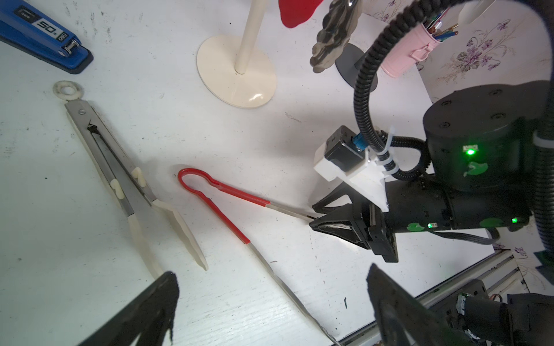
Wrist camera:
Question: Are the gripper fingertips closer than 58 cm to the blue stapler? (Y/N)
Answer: Y

